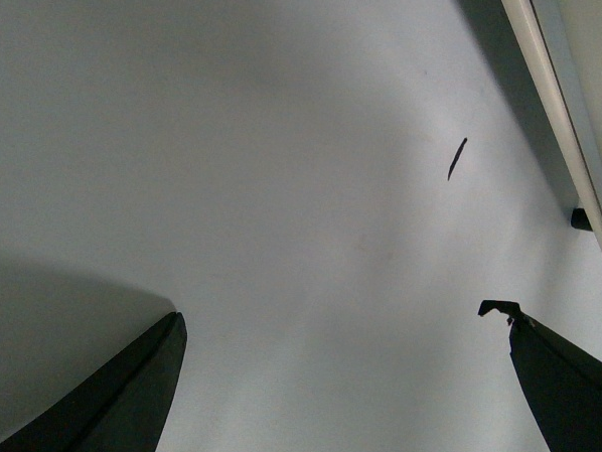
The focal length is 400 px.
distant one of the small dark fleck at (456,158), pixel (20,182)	the small dark fleck at (456,158)
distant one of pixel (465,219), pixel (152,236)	pixel (465,219)
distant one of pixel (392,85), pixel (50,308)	pixel (392,85)
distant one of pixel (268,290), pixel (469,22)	pixel (469,22)
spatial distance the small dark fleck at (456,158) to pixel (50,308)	16.3 centimeters
